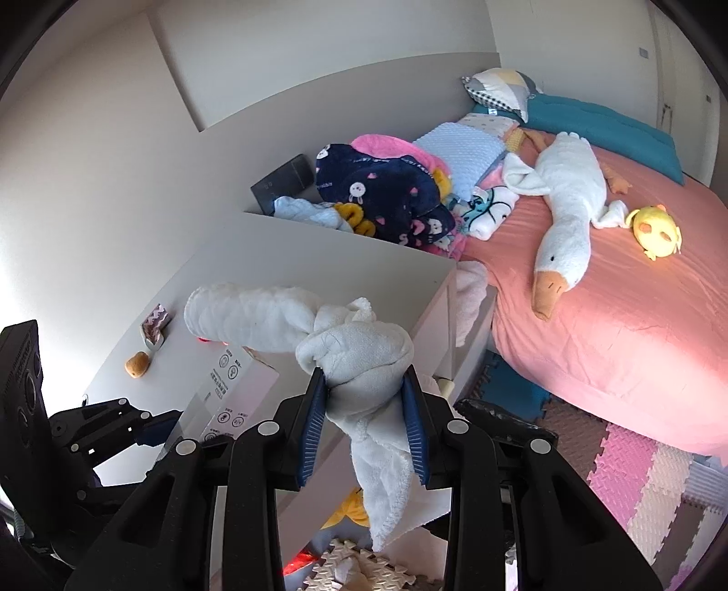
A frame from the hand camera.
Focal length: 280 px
Query: Guess how far the spot at 585,296 is from the lens. (in cm) Use a full sentence.
Result: From the viewpoint of this photo, the spot at 585,296 is 51.5 cm away.
Query: What distance is the spot at 344,241 from the camera at? (in cm) Use a full sentence.
Result: The estimated depth of the spot at 344,241 from the camera is 38.4 cm.
Query: Is the spot at 340,219 nearer the camera than the spot at 177,448, or is it the reverse? Use a full sentence.
Result: Out of the spot at 340,219 and the spot at 177,448, closest to the camera is the spot at 177,448.
